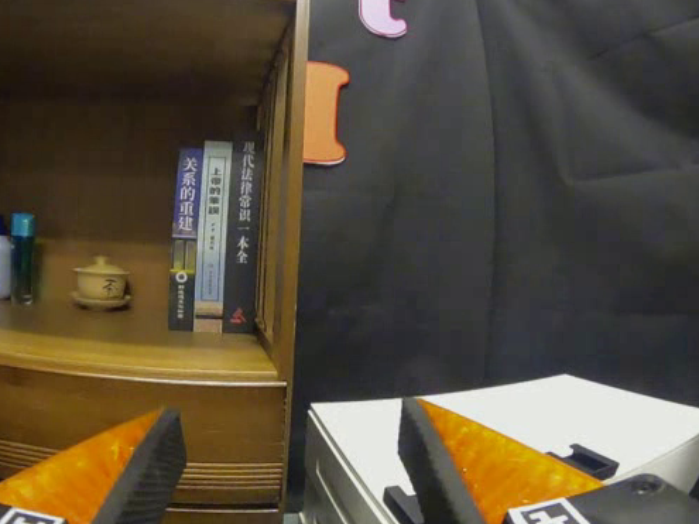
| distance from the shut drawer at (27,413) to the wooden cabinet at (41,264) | 44.4 cm. |
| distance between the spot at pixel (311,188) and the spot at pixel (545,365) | 83.4 cm. |
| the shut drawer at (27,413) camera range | 31.0 cm. |
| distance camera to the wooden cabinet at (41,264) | 65.4 cm. |
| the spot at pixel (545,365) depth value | 117.2 cm. |
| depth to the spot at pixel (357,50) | 117.3 cm. |
